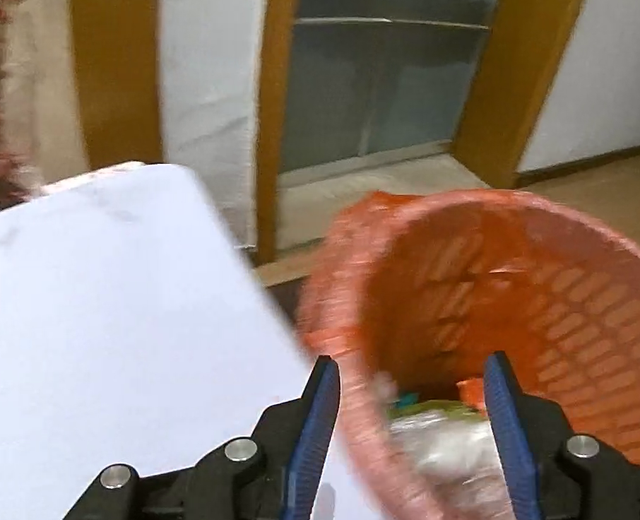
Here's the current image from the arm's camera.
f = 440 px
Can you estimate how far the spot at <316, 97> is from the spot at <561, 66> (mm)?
863mm.
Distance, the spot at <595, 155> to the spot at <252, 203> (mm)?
1779mm.
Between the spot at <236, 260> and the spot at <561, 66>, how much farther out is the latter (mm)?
993mm.
